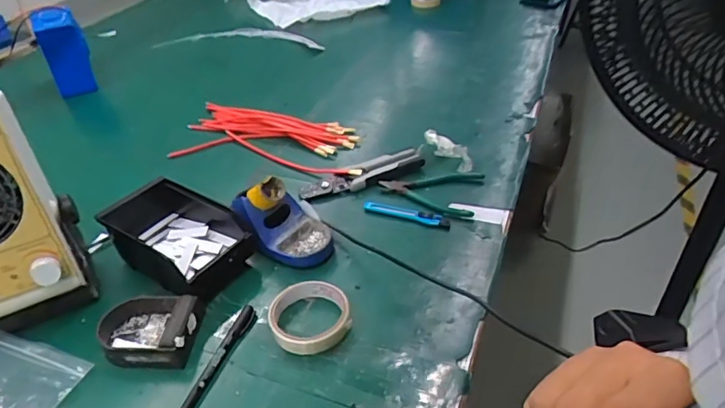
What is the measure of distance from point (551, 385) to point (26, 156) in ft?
1.797

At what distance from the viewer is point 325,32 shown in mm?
1268

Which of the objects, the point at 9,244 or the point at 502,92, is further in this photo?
the point at 502,92

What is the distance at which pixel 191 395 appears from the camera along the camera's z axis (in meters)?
0.506

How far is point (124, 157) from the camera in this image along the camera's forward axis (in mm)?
1101

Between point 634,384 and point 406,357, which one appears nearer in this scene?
point 634,384

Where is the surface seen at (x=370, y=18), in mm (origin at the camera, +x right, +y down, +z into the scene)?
(21, -495, 1376)

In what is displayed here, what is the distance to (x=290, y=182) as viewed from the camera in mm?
800

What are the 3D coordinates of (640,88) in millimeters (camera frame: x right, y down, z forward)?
(355, -148, 657)

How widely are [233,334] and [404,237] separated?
246 mm

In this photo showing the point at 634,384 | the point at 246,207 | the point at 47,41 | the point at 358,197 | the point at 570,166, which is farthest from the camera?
the point at 570,166

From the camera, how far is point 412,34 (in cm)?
132.9

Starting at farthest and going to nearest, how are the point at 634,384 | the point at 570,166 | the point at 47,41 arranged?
the point at 570,166, the point at 47,41, the point at 634,384

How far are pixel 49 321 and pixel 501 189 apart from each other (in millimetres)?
605

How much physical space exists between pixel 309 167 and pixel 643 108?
47.7cm

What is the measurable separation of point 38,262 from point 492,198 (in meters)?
0.568

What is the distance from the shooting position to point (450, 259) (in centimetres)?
63.9

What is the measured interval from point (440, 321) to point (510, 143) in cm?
40.3

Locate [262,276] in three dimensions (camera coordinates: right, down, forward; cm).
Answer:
(-12.7, 9.2, 65.2)

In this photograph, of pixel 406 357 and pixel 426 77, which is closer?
pixel 406 357

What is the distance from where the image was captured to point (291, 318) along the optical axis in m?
0.589

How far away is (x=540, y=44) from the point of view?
3.939ft

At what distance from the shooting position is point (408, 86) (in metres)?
1.039
